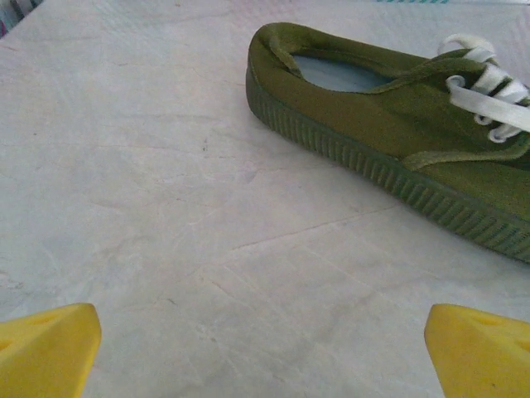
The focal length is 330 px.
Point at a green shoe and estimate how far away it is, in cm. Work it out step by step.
Location: (435, 128)
Endpoints: (373, 181), (456, 35)
Apparent size = sqrt((456 - 373)^2 + (181 - 35)^2) = 168 px
Physical size ≈ 9.3 cm
Depth = focal length * physical size / apparent size = 330 * 9.3 / 168 = 18.3 cm
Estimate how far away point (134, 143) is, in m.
0.224
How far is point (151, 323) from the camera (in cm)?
14.9
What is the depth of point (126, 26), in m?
0.335
